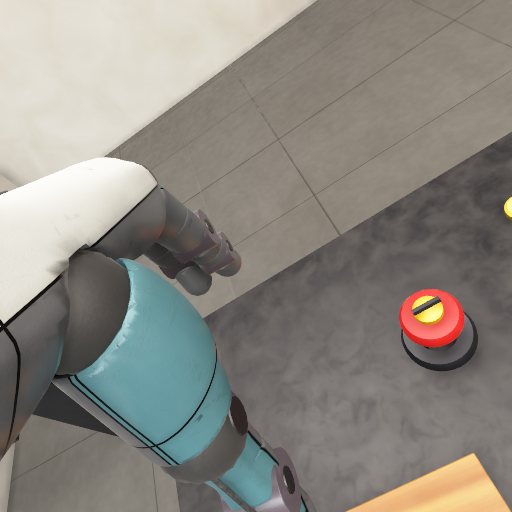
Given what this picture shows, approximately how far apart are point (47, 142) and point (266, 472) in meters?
3.852

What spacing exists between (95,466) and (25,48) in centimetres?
283.2

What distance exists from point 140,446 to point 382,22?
3.105 m

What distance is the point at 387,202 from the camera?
1.868 meters

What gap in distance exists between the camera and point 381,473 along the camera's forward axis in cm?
57.3

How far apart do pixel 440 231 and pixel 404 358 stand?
9.59 inches

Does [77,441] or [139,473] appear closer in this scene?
[139,473]

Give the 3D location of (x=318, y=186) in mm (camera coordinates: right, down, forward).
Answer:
(333, -370, 2137)

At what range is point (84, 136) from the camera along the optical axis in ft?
11.330

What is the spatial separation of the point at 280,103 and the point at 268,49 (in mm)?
777

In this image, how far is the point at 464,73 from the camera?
2.056 metres

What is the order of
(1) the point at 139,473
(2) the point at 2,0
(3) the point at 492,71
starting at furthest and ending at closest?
(2) the point at 2,0 > (3) the point at 492,71 > (1) the point at 139,473

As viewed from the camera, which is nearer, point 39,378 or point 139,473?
point 39,378

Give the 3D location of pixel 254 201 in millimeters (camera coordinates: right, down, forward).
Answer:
(-9, -315, 2323)

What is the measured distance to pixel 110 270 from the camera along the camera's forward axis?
0.314 ft

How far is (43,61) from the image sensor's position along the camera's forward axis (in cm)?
298.3

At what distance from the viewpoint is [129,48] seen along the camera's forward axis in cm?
308.5

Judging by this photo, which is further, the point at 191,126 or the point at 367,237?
the point at 191,126

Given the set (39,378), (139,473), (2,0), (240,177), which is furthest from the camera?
(2,0)

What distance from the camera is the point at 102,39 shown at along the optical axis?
299.3 cm

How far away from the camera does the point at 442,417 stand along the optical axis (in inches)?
22.55

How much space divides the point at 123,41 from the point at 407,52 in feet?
6.750

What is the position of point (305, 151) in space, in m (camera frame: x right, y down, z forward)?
(0.288, -0.608, 2.336)
